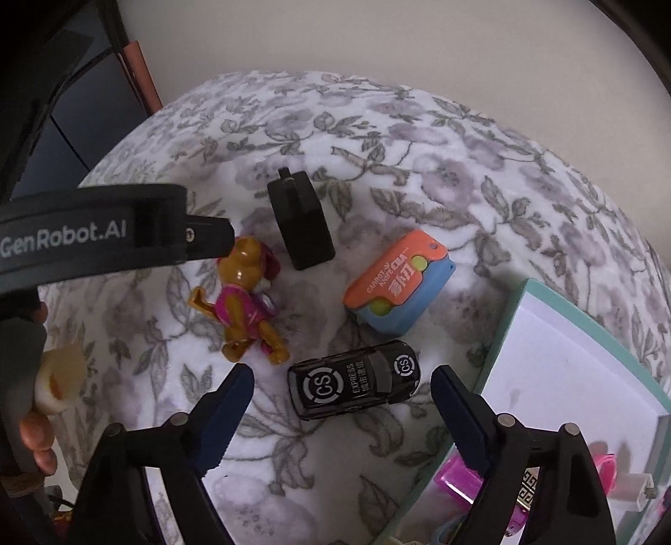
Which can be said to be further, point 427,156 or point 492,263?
point 427,156

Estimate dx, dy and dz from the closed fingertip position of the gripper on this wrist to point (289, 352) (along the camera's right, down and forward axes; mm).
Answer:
(-32, -2, 21)

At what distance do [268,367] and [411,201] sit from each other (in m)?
0.157

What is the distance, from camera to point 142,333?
6.41 inches

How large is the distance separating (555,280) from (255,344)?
0.748ft

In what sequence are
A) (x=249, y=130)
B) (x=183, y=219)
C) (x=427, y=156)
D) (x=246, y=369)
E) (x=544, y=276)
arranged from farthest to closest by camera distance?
(x=249, y=130), (x=427, y=156), (x=544, y=276), (x=246, y=369), (x=183, y=219)

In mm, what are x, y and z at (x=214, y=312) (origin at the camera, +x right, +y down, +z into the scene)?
(-71, 10, 133)

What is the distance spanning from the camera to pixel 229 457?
12.5 cm

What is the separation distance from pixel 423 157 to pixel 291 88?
0.934 feet

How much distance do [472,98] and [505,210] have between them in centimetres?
22.9

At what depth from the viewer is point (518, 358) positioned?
0.435 feet

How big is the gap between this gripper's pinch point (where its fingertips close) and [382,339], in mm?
33

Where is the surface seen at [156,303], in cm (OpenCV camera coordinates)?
(-15.1, 0.7, 17.2)

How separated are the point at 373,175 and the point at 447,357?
155 millimetres

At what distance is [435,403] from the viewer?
0.103m

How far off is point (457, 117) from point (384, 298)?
0.284m

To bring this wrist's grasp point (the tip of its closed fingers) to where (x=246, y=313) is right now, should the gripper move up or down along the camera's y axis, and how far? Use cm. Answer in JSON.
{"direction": "up", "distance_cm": 2.7}

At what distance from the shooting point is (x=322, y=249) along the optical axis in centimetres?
16.2

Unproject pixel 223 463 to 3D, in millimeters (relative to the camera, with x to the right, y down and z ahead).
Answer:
(-72, 104, 123)

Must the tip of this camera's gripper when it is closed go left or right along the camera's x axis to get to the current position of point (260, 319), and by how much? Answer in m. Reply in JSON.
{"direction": "left", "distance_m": 0.046}

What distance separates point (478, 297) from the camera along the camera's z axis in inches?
6.07

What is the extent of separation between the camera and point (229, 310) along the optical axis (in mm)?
127

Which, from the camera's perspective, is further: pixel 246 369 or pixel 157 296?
pixel 157 296

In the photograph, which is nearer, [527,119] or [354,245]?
[354,245]

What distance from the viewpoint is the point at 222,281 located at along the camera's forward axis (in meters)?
0.142

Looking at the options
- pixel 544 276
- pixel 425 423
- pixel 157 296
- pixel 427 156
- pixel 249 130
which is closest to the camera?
pixel 425 423

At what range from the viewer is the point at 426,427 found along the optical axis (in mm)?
126
